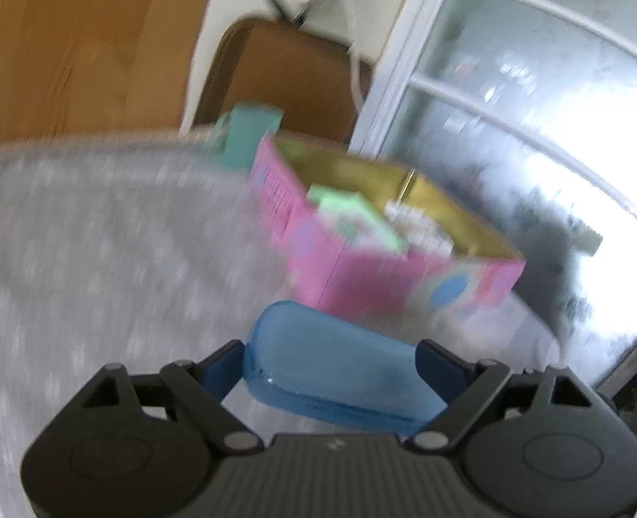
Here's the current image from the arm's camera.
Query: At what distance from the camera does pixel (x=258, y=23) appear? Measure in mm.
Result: Approximately 379 mm.
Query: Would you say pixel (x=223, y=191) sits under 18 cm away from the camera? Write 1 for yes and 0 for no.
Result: 0
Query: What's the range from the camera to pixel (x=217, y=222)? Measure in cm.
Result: Approximately 33.8 cm.
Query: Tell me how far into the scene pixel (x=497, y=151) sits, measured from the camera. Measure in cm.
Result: Approximately 50.3 cm.
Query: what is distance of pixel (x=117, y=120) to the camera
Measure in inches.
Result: Approximately 13.8 in.
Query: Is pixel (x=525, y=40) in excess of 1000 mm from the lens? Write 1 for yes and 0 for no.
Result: 0
